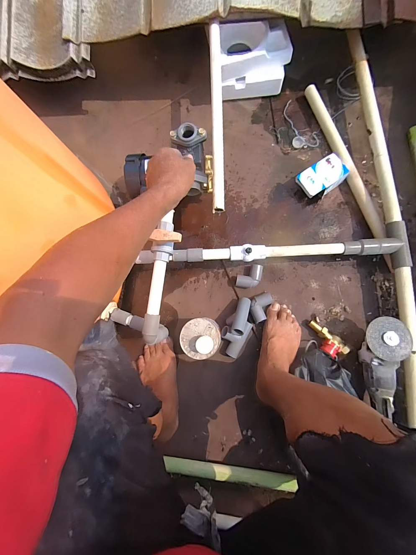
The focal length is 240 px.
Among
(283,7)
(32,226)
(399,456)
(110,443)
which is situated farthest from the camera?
(283,7)

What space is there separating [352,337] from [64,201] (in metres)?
0.739

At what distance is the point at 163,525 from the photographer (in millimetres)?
318

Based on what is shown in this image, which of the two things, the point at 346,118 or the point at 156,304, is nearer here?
the point at 156,304

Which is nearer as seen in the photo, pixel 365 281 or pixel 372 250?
pixel 372 250

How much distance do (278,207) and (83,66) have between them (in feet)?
2.259

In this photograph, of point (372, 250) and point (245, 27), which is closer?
point (372, 250)

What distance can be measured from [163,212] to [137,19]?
648 mm

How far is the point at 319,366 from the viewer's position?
0.579 m

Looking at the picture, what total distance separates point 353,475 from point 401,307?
19.80 inches

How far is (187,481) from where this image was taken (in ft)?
2.045

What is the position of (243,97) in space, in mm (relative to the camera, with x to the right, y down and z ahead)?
(113, -577, 768)

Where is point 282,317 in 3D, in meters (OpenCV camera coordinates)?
(0.198, 0.106, 0.639)

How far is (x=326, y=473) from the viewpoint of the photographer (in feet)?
0.850

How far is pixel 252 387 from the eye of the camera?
25.67 inches

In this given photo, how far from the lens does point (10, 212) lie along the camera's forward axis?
32.9 cm

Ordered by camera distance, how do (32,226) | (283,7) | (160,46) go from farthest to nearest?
(160,46) > (283,7) > (32,226)

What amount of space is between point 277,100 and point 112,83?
22.01 inches

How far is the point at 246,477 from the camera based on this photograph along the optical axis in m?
0.592

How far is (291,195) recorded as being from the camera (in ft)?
2.368

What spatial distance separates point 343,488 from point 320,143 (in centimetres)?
81.5

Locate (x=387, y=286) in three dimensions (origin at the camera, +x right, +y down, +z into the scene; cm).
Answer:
(48.7, 2.3, 65.2)

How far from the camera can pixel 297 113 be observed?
0.756 meters
